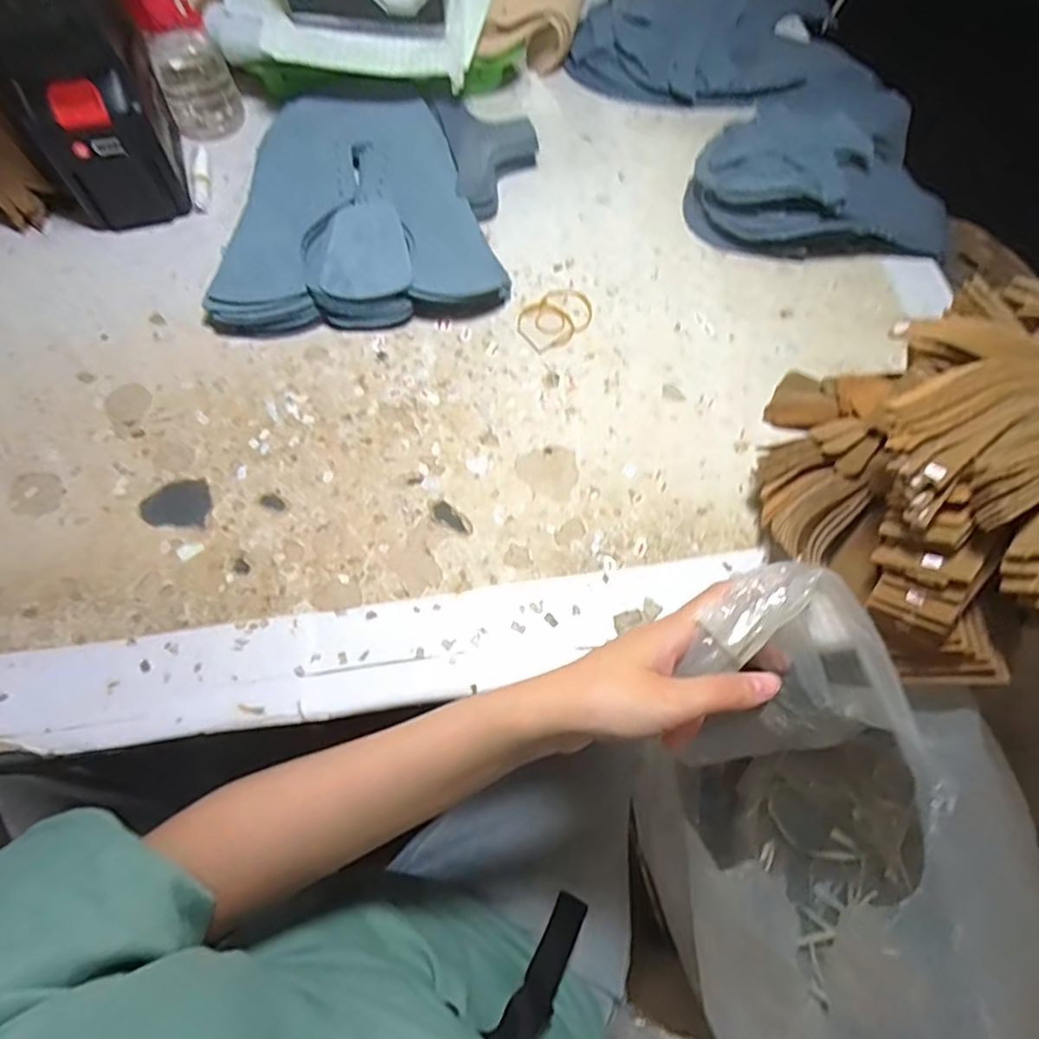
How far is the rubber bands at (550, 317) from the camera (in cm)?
47.5
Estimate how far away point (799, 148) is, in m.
0.468
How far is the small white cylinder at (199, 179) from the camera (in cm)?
50.8
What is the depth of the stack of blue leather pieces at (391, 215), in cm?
49.2
